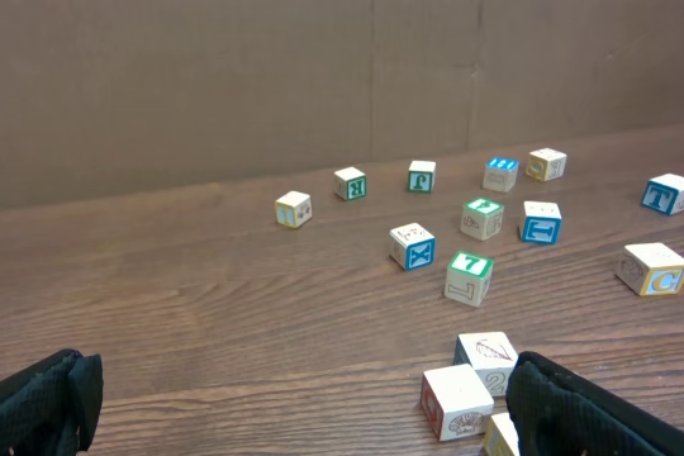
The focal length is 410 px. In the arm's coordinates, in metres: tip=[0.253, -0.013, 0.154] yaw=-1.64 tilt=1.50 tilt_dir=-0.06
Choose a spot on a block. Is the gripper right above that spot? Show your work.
Block: at (651, 267)
Spot straight below the gripper: below the image
Offset right in the image ≈ 0.269 m
Offset up in the image ≈ 0.193 m
Image right, in the arm's axes = (cos(yaw), sin(yaw)) = (cos(-1.64), sin(-1.64)) = (-0.069, -0.998)
Image up, in the arm's axes = (-sin(yaw), cos(yaw)) = (0.998, -0.069)
Move = offset right × image right + offset up × image up = 0.269 × (-0.069, -0.998) + 0.193 × (0.998, -0.069) = (0.174, -0.282) m
Goal = tip + move = (0.253, -0.013) + (0.174, -0.282) = (0.427, -0.295) m
Length of the move = √(0.174² + (-0.282)²) = 0.331 m
Lined up (within 0.02 m)? 0.331 ≥ 0.02, so no
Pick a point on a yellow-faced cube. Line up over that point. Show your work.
Yellow-faced cube: at (294, 209)
Spot straight below the gripper: below the image
Offset right in the image ≈ -0.007 m
Offset up in the image ≈ 0.346 m
Image right, in the arm's axes = (cos(yaw), sin(yaw)) = (cos(-1.64), sin(-1.64)) = (-0.069, -0.998)
Image up, in the arm's axes = (-sin(yaw), cos(yaw)) = (0.998, -0.069)
Move = offset right × image right + offset up × image up = -0.007 × (-0.069, -0.998) + 0.346 × (0.998, -0.069) = (0.346, -0.017) m
Goal = tip + move = (0.253, -0.013) + (0.346, -0.017) = (0.599, -0.030) m
Length of the move = √(0.346² + (-0.017)²) = 0.346 m
Lined up before moving (within 0.02 m)? 0.346 ≥ 0.02, so no
